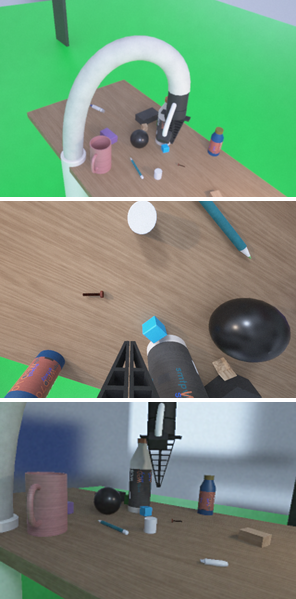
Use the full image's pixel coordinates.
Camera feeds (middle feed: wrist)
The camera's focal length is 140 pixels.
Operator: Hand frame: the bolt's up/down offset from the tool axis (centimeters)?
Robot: up: 1.4 centimetres
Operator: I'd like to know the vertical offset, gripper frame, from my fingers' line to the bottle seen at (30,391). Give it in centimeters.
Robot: down: 9.7 centimetres
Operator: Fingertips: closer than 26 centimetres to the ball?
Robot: yes
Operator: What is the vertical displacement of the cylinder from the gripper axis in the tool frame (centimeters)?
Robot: up: 10.0 centimetres
